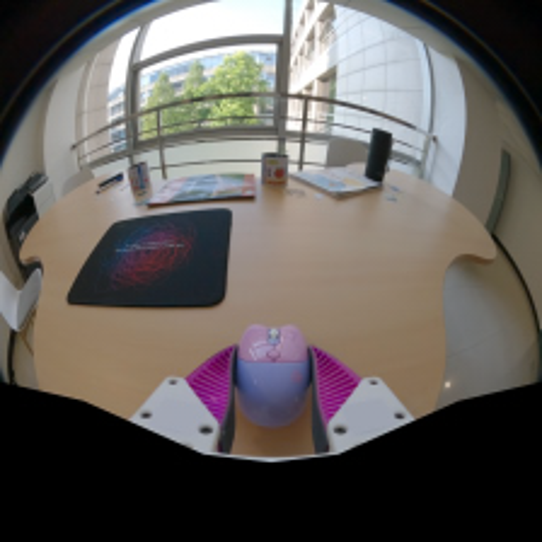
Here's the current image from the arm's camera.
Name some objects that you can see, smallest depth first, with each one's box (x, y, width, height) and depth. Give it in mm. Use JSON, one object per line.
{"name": "black mouse pad", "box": [68, 208, 164, 99], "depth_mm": 304}
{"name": "small patterned can", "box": [261, 152, 27, 34], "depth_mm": 499}
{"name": "colorful magazine", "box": [148, 174, 108, 32], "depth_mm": 515}
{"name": "small patterned can", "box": [128, 162, 22, 36], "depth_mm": 521}
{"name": "open book", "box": [290, 167, 92, 31], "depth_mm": 578}
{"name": "black cylindrical speaker", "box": [365, 128, 27, 53], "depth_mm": 586}
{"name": "white chair", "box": [327, 138, 41, 29], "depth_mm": 1262}

